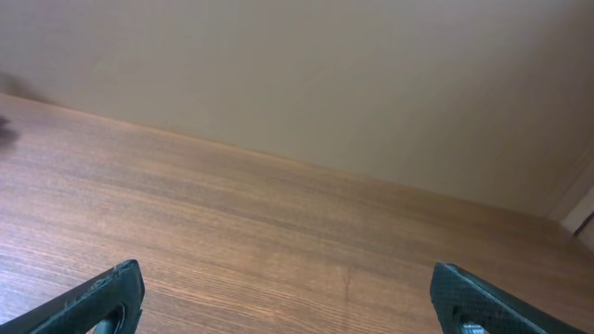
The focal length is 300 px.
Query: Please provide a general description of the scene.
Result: The photo shows a brown wood-grain surface in front of a plain, pale wall. Two dark gripper fingers reach in from the lower left and lower right, and the surface between them is clear. A small, dark, blurry shape is partly visible at the left edge.
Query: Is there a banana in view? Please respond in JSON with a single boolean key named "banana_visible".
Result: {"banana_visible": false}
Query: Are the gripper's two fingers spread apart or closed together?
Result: Spread apart
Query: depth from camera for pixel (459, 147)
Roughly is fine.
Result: 576 millimetres.
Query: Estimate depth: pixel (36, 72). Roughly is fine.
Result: 621 millimetres.
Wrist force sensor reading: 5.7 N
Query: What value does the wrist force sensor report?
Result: 5.7 N
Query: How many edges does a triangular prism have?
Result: Nine edges
